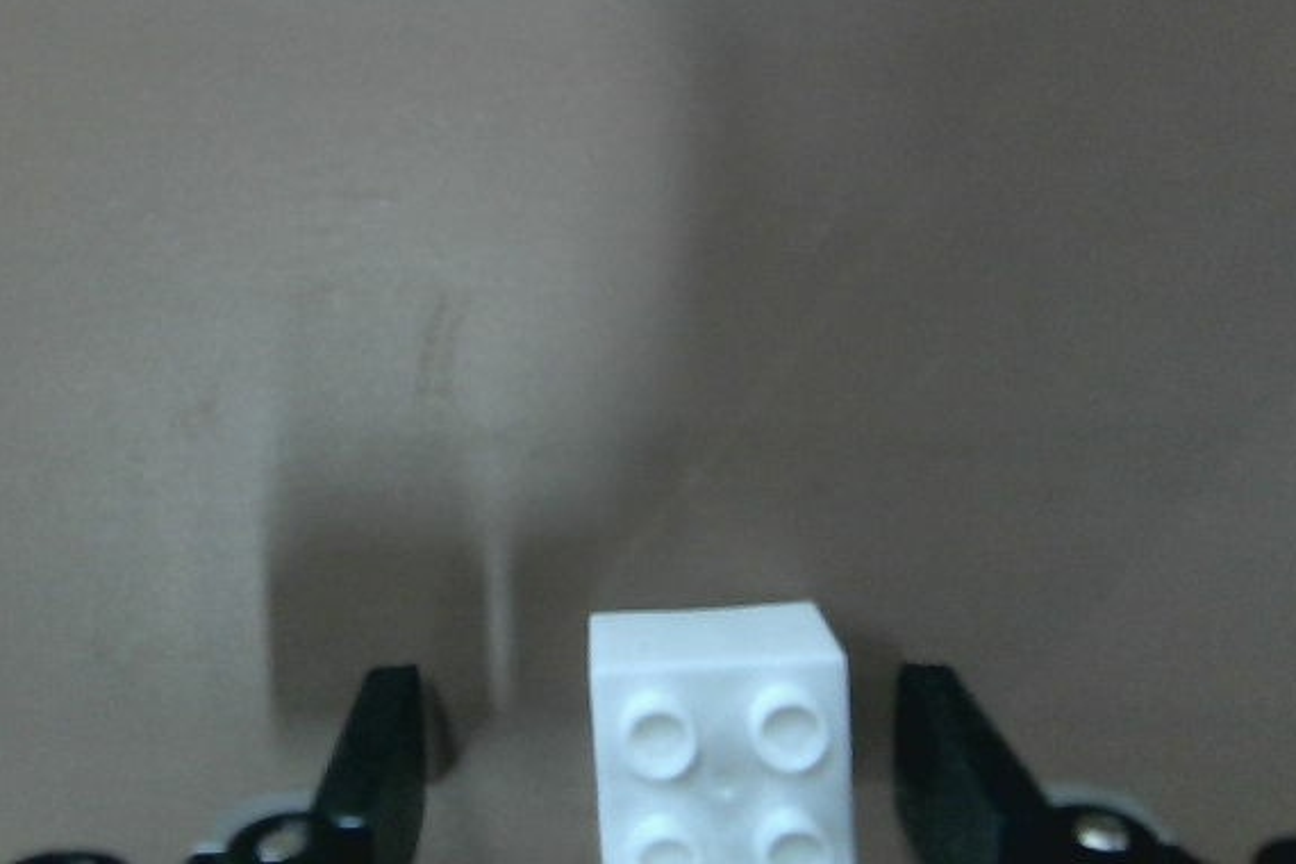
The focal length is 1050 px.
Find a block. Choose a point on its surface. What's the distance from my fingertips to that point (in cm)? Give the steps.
Where the fingertips would meet: pixel (667, 699), depth: about 16.0 cm
Block: pixel (719, 705), depth: about 13.8 cm
Ahead = object depth - fingertip depth = 13.8 - 16.0 = -2.2 cm
Right of the fingertips: about 0.5 cm
Down from the fingertips: about -0.7 cm
Straight-line distance = sqrt(ahead^2 + right^2 + down^2) = sqrt((-2.2)^2 + 0.5^2 + (-0.7)^2) = 2.4 cm
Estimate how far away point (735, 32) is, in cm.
15.3
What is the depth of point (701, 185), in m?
0.15
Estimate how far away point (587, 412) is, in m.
0.16
